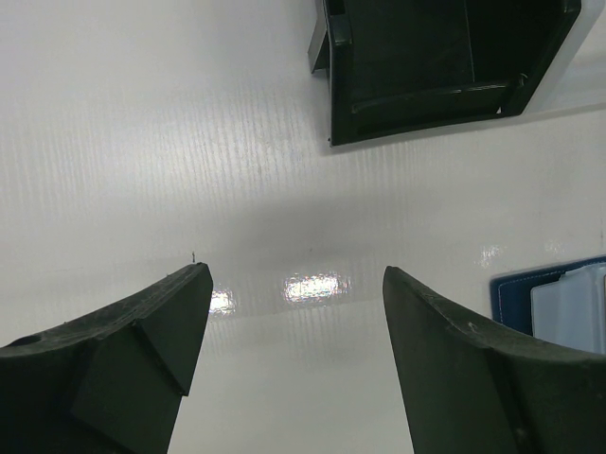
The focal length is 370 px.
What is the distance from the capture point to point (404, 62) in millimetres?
240

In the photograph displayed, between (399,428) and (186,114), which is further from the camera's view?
(399,428)

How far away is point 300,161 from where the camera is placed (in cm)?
24.5

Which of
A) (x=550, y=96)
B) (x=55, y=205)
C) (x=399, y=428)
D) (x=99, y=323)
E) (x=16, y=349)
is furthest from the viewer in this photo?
(x=399, y=428)

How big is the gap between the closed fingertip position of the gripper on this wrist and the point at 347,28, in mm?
108

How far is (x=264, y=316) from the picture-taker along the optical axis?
25.6cm

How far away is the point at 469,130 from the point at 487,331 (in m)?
0.21

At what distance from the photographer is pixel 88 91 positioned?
9.03 inches

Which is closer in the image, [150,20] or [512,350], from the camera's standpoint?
[512,350]

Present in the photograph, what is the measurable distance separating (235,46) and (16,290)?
213 mm

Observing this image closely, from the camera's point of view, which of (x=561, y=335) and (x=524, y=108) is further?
(x=561, y=335)

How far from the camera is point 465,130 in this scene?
0.25m

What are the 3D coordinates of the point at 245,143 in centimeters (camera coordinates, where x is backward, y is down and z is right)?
(-24.1, -5.7, -4.0)

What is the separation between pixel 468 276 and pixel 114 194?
0.815 ft

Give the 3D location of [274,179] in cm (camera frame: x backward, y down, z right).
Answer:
(-24.5, -3.4, -2.2)

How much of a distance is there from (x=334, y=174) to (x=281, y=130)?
0.148 feet

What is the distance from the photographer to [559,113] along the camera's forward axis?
0.841 feet

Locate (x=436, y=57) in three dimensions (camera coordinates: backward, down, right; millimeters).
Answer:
(-242, -114, 85)

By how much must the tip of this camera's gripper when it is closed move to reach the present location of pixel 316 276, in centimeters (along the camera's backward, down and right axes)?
(-10.6, 1.5, 1.1)

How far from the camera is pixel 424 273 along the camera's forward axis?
0.26 metres

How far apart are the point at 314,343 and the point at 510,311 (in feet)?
0.48

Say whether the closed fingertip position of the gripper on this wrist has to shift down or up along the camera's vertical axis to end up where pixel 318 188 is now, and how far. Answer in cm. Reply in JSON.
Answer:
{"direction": "up", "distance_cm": 4.4}

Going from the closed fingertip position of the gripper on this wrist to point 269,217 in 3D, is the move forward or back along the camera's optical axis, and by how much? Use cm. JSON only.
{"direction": "forward", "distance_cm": 9.8}

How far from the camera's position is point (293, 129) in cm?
24.2

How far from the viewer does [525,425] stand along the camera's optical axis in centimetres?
5.6

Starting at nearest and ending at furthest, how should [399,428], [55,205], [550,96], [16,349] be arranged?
[16,349] → [550,96] → [55,205] → [399,428]

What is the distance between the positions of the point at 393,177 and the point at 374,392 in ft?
0.51
